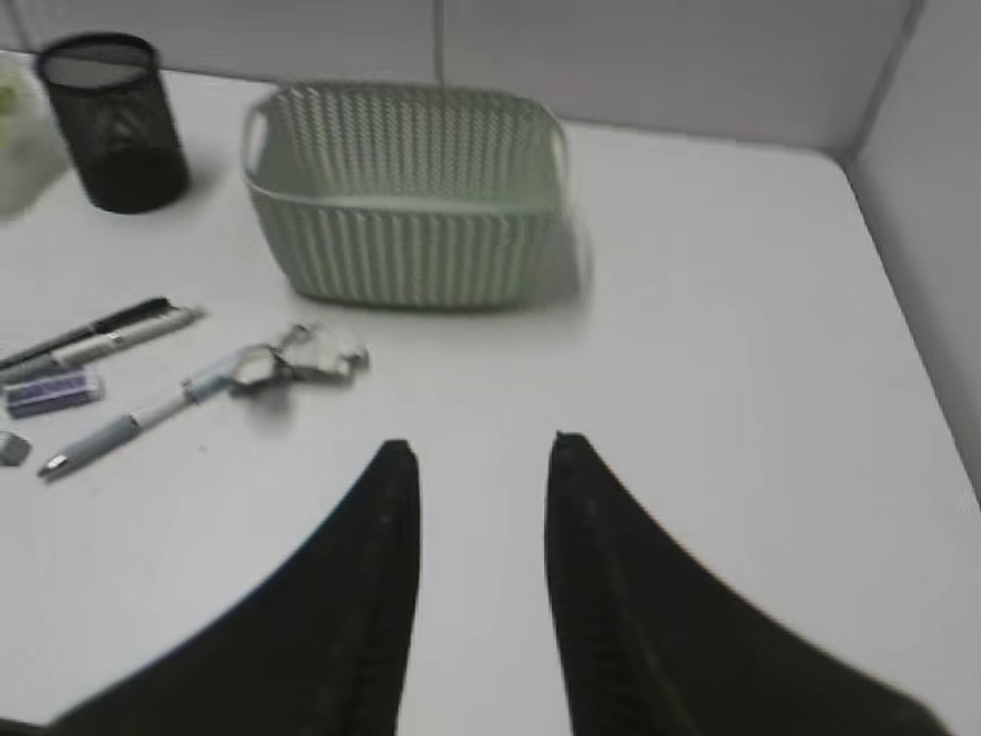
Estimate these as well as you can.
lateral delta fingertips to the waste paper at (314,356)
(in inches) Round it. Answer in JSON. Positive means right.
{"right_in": -4}
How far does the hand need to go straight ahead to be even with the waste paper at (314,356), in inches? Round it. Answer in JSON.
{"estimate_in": 13}
